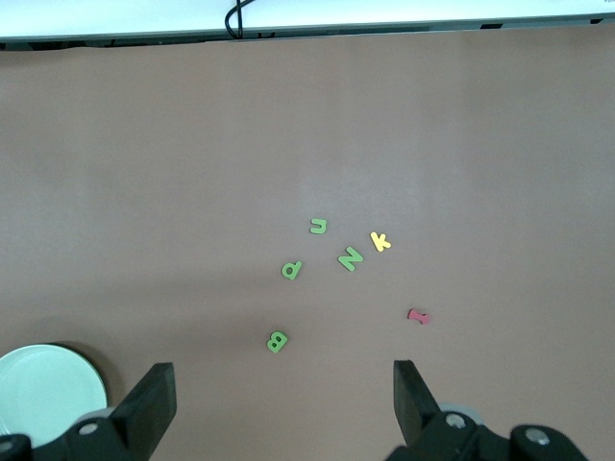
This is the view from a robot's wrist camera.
Is point (x=155, y=423) set back farther from the camera than point (x=81, y=223)? True or false?
False

distance from point (x=345, y=180) to point (x=155, y=423), in inches? Leave out the unit.
20.3

At what distance from the camera does point (x=345, y=180) appear, in inches? Leave out the unit.
24.0

Checking: how far is point (x=439, y=231) from my camera right now, in inches? Leave out the unit.
24.1

What's the z-distance of point (x=35, y=247) from the camera, in inches? Leave out the unit.
23.5

Along the viewing direction, how far away is point (x=557, y=46), in inches? Leave out the unit.
24.3

If you measured straight from point (x=557, y=46) to point (x=35, y=247) with a ruler, what would you get, in inches? Leave out the unit.
36.4

